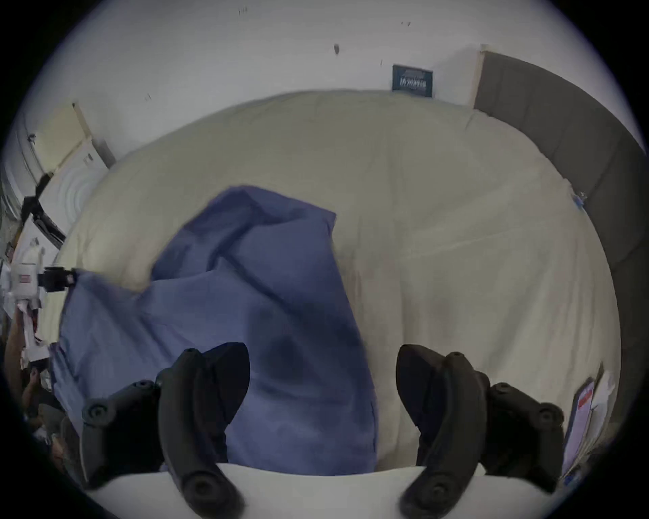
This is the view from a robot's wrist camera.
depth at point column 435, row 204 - 17 centimetres.
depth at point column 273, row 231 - 13 centimetres.
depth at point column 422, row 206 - 17 centimetres.
